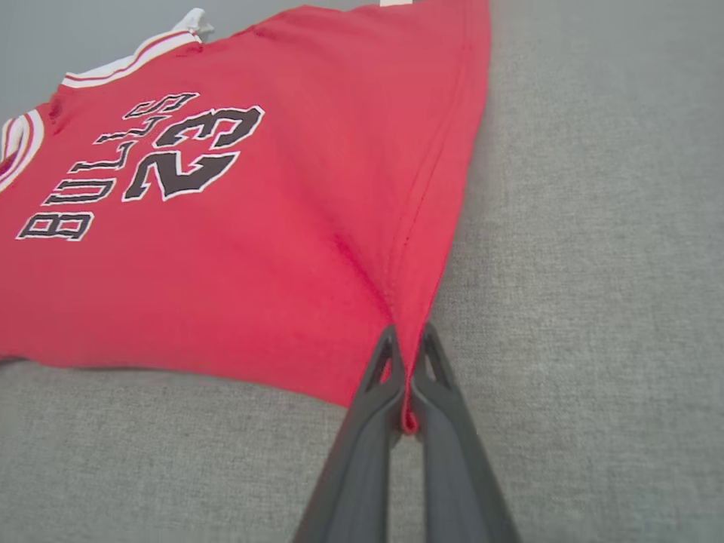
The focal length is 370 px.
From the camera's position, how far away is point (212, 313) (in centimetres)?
16.9

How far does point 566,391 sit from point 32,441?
24.3 cm

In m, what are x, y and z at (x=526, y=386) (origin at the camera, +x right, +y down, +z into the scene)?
(0.057, 0.040, 0.120)

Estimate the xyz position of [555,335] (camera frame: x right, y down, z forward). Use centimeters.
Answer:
(6.9, 2.3, 12.5)

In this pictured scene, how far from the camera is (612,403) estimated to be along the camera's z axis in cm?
10.9

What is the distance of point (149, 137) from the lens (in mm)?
269

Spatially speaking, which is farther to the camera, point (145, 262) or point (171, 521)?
point (145, 262)

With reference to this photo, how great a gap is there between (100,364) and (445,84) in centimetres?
22.3

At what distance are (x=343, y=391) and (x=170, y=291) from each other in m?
0.10

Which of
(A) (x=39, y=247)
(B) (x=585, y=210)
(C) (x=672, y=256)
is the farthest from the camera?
(A) (x=39, y=247)

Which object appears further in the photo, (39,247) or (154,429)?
(39,247)

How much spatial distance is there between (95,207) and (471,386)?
239 millimetres

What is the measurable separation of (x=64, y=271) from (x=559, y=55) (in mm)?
297

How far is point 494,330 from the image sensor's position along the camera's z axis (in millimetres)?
133

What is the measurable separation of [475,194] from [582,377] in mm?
91

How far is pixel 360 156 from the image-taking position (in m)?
0.18

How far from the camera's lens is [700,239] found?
126 mm

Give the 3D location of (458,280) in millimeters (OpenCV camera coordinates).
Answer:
(39, 4, 148)

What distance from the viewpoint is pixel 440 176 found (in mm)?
158

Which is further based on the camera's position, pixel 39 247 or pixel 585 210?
pixel 39 247

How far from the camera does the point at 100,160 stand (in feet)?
0.90

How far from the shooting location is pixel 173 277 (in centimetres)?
18.6

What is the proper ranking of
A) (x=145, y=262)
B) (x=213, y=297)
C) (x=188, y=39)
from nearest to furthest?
(x=213, y=297)
(x=145, y=262)
(x=188, y=39)
